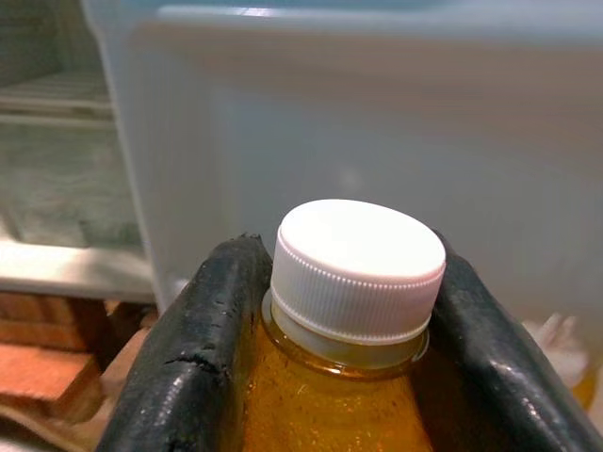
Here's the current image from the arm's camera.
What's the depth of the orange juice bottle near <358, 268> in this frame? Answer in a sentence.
From where the picture was taken, the orange juice bottle near <358, 268> is about 5.8 cm away.

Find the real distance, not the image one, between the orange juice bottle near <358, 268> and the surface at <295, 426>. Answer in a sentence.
Taking depth into account, the orange juice bottle near <358, 268> and the surface at <295, 426> are 3.2 cm apart.

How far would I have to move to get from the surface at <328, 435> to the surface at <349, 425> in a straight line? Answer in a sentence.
Measured in 3D, the distance from the surface at <328, 435> to the surface at <349, 425> is 0.4 cm.

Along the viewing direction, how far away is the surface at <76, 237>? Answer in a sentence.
The distance from the camera to the surface at <76, 237> is 63.8 cm.

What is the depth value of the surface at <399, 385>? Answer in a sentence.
In camera coordinates, the surface at <399, 385> has a depth of 6.7 cm.

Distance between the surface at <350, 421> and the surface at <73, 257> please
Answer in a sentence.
A straight line from the surface at <350, 421> to the surface at <73, 257> would be 67.7 cm long.

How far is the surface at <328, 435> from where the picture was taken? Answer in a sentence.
Judging by eye, the surface at <328, 435> is 6.6 cm from the camera.

